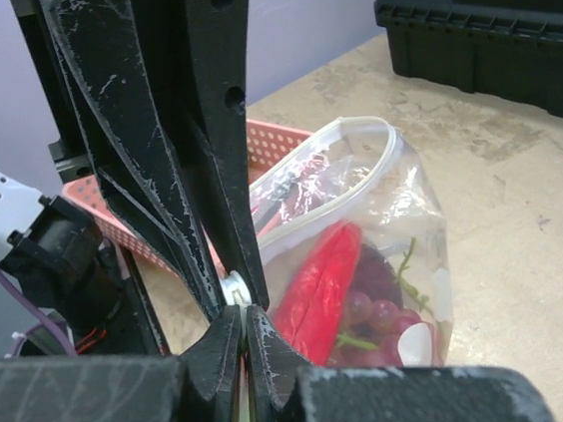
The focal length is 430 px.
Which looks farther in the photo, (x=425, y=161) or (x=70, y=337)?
(x=425, y=161)

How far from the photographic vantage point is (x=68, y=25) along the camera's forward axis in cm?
10.6

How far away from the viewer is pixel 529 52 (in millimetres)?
487

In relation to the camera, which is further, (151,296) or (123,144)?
(151,296)

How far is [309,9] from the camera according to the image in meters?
0.74

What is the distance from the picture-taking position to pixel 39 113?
23.96 inches

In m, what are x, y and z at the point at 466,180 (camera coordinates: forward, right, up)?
(0.496, 0.204, 0.034)

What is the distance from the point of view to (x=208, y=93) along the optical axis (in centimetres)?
13.5

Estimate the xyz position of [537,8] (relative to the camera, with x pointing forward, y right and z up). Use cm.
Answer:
(46.4, 26.5, 21.0)

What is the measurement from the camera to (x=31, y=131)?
24.23 inches

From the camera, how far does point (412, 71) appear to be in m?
0.66

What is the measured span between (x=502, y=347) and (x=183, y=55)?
0.34 meters

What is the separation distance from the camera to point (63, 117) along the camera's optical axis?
16.1 centimetres

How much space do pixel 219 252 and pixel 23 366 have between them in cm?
12.6

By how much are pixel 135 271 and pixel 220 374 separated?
0.48 metres

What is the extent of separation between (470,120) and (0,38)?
62.1 cm
